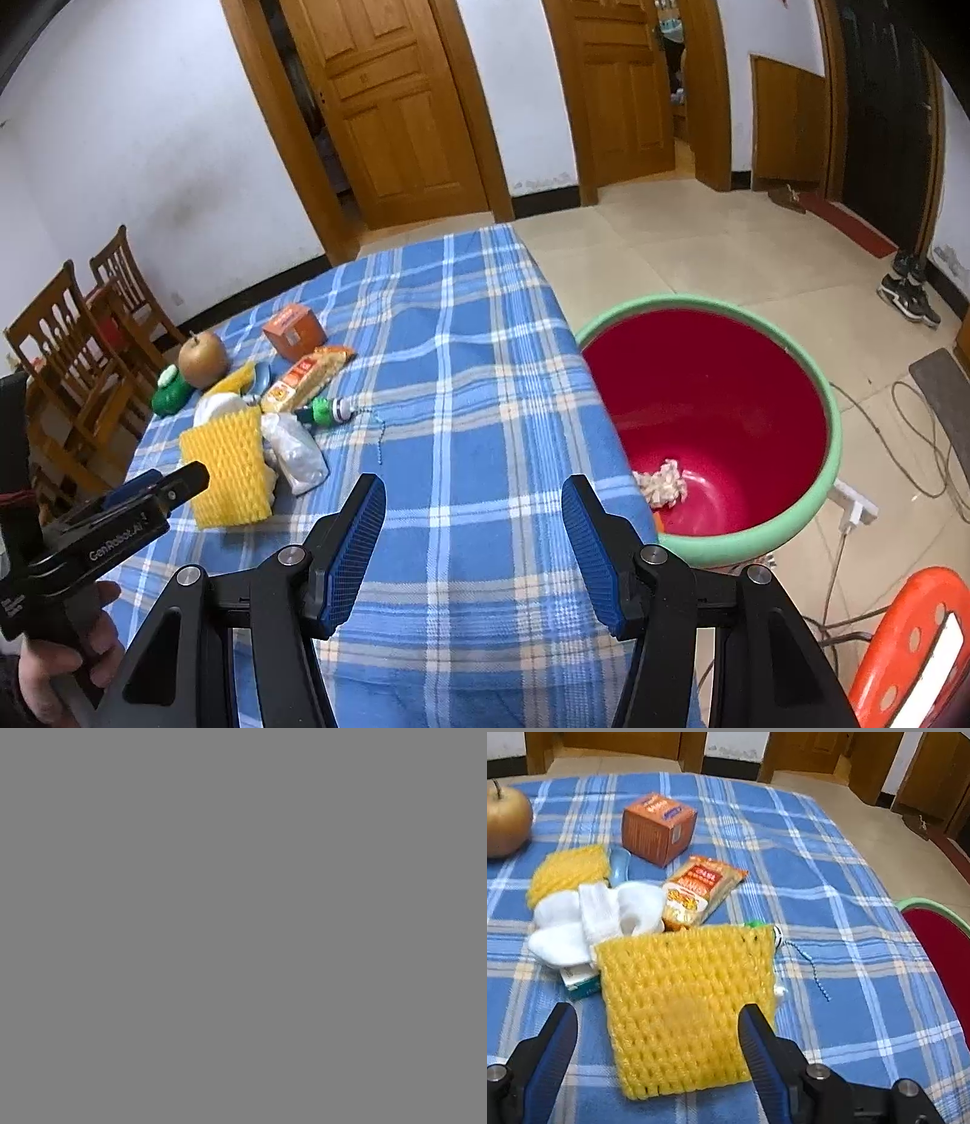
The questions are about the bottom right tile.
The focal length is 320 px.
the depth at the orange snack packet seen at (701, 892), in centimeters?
approx. 23.5 centimeters
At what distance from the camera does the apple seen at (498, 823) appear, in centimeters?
approx. 20.8 centimeters
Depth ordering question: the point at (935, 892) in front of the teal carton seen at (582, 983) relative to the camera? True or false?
false
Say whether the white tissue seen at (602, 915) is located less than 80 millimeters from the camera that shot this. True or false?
false
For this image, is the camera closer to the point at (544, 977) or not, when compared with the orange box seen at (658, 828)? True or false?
true
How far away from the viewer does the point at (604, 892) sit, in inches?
approx. 6.4 inches
